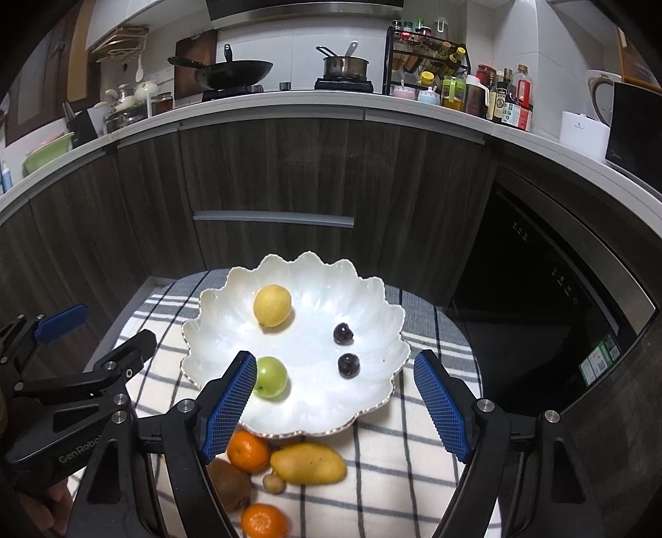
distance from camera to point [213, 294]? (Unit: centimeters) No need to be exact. Looks like 34 cm.
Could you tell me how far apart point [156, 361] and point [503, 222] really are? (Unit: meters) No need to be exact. approx 0.81 m
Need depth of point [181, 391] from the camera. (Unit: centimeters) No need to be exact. It's about 28 cm away.
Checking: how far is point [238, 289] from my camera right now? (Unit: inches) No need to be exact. Depth: 15 in.
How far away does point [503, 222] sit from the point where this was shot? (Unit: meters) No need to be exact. I'd estimate 0.55 m.
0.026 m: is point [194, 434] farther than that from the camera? Yes
